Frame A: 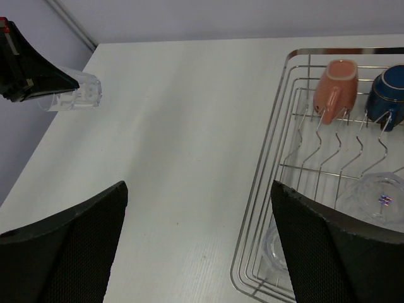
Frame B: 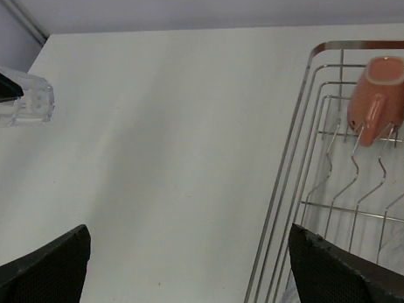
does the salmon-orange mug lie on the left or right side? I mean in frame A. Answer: Right
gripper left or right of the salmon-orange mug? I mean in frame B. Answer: Left
